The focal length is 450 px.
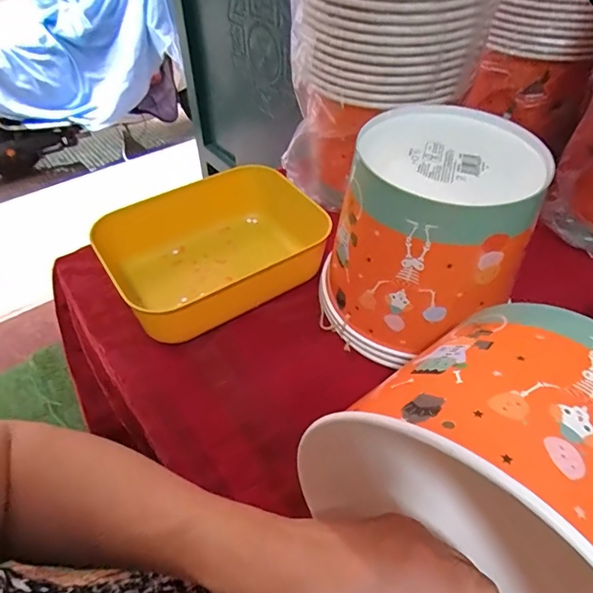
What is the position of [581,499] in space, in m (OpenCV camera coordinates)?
(0.097, 0.069, 0.153)

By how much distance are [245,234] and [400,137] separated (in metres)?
0.21

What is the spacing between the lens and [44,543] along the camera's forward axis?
0.865 ft

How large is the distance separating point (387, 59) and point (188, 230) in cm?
24.6

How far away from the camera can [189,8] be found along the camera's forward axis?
115.4 centimetres

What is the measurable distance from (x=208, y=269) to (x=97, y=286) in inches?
4.25

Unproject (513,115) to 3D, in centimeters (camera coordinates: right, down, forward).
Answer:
(25.5, -21.3, 53.2)

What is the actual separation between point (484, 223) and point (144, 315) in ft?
0.81

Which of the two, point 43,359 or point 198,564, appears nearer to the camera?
point 198,564

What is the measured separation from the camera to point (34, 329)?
1.48 m

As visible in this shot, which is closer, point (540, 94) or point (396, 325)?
point (396, 325)

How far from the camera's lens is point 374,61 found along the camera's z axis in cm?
37.7

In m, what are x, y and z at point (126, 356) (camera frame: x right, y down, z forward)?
(-0.143, 0.051, 0.381)

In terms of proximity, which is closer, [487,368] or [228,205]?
[487,368]

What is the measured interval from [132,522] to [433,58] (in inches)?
15.69

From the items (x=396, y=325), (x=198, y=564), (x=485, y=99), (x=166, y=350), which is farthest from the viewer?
(x=485, y=99)

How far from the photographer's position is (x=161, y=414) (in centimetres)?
35.0

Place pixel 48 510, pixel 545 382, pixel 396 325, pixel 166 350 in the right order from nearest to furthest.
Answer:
pixel 545 382 → pixel 48 510 → pixel 396 325 → pixel 166 350

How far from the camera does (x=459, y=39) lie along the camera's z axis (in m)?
0.37

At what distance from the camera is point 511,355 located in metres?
0.21

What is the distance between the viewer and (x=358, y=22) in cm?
35.8

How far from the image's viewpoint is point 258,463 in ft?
1.05

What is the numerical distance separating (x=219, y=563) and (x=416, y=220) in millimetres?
218
